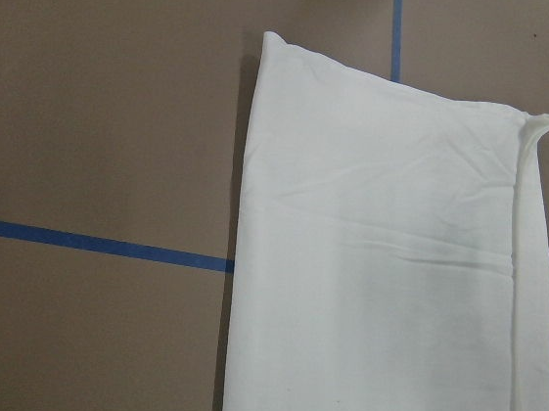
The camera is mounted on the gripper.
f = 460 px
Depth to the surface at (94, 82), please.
about 34.0 centimeters

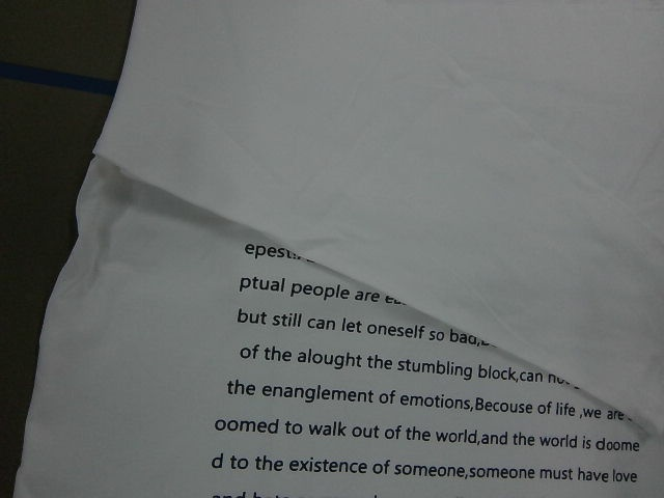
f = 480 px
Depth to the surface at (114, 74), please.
about 30.9 centimeters

